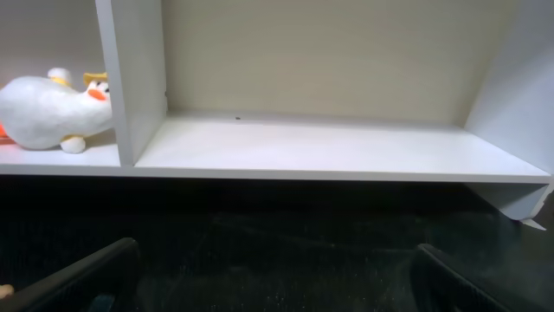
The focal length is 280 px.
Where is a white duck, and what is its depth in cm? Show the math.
Position in the image: (52, 103)
Endpoints: (56, 68), (56, 146)
Size in pixels = 146 − 68 = 78 px
Actual size ≈ 8.7 cm
Distance from the camera = focal length × actual size ÷ size in pixels = 280 × 8.7 ÷ 78 = 31.2 cm
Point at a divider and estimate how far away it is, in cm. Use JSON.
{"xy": [130, 78], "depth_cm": 28.1}
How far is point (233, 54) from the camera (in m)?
0.445
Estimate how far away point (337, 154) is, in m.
0.363
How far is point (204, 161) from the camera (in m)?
0.315
